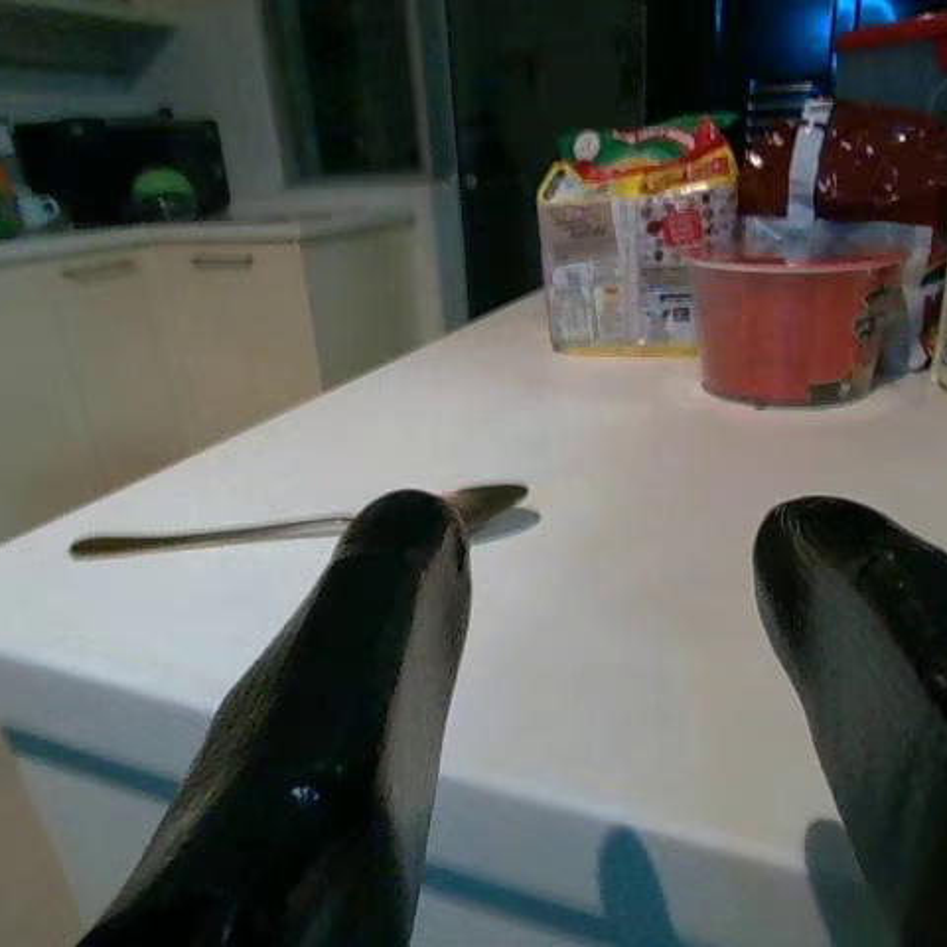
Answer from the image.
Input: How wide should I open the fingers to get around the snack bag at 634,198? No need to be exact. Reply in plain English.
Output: The physical width of the snack bag at 634,198 comes out to 133 mm.
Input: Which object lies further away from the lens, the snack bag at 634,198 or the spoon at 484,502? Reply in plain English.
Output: Of the snack bag at 634,198 and the spoon at 484,502, the one sitting further away is the snack bag.
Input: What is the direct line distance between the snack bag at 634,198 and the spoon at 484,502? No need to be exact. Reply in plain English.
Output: The distance separating the snack bag at 634,198 and the spoon at 484,502 is roughly 309 mm.
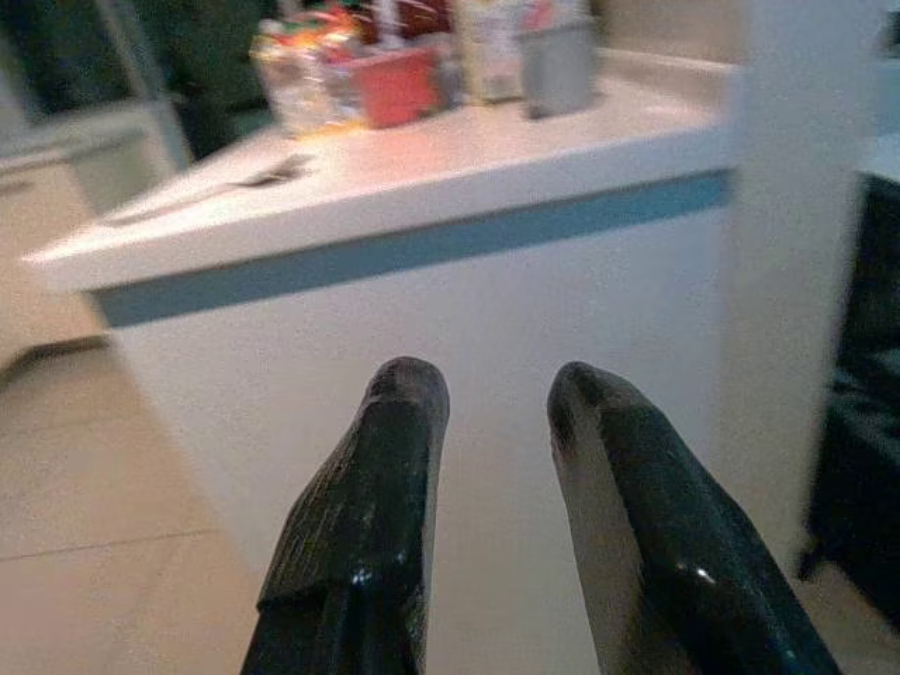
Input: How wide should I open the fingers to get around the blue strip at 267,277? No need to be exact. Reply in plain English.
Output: The physical width of the blue strip at 267,277 comes out to 28 mm.
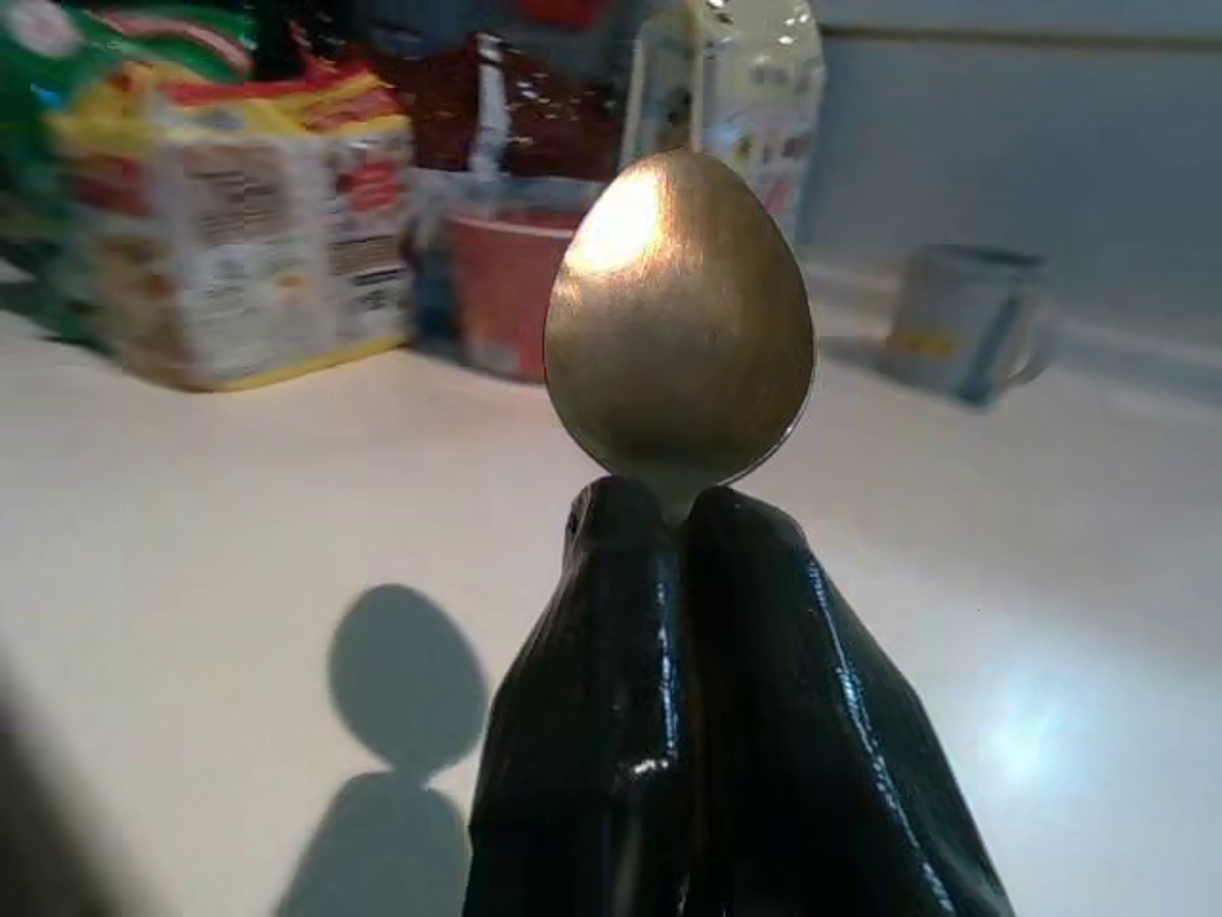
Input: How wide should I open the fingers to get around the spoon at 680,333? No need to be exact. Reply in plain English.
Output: The physical width of the spoon at 680,333 comes out to 46 mm.
